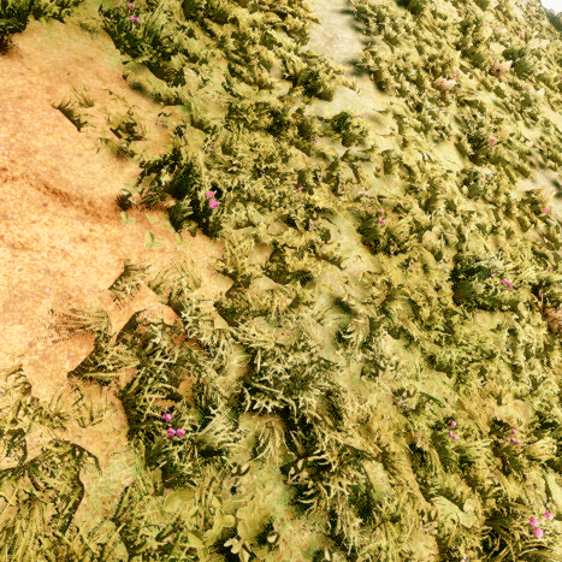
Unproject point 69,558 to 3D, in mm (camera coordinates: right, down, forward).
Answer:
(-899, 1176, 1704)

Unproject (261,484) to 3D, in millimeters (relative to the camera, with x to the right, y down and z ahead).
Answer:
(-105, 1113, 2177)

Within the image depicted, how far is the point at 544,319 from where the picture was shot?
4.36 meters

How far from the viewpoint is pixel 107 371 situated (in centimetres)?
211

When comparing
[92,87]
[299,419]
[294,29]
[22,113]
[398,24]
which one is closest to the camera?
[299,419]

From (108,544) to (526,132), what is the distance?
7234 mm

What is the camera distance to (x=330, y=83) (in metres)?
3.97

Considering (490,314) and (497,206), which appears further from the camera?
(497,206)

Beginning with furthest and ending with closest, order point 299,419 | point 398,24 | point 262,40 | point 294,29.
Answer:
point 398,24 > point 294,29 > point 262,40 > point 299,419

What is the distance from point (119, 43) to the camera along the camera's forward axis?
329 centimetres

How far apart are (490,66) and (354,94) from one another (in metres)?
3.87

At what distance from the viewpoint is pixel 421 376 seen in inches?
112

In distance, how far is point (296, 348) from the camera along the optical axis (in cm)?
257

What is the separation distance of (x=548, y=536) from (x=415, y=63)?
5.28 metres

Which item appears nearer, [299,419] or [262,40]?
[299,419]

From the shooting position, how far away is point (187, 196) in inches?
104

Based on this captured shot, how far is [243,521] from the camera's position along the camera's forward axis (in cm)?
203

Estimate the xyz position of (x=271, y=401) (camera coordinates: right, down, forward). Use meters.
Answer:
(-0.06, 0.71, 2.33)

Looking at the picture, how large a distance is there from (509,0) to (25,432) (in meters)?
11.9

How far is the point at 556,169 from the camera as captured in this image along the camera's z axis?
571cm

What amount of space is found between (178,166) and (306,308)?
1.52 metres

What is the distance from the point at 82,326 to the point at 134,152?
142 cm

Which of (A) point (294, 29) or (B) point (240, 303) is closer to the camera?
(B) point (240, 303)
